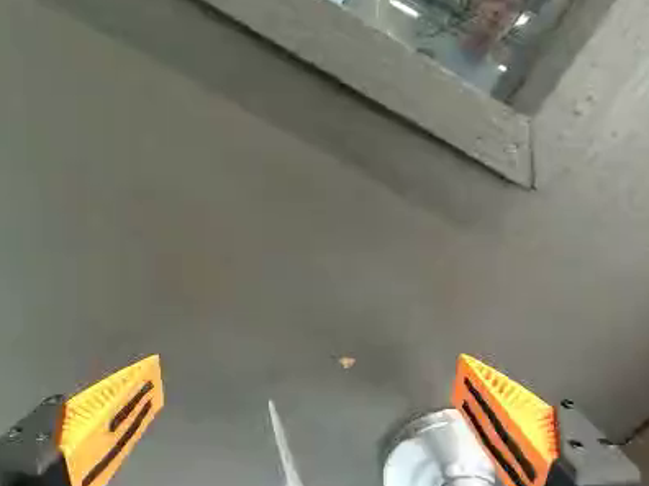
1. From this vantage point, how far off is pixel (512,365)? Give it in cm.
18.8
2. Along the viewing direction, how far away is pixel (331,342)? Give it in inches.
7.2
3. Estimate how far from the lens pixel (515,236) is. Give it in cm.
16.8
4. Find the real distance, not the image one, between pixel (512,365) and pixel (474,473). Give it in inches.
2.5
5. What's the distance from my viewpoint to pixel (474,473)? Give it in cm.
19.7
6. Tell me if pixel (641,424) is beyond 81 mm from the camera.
yep
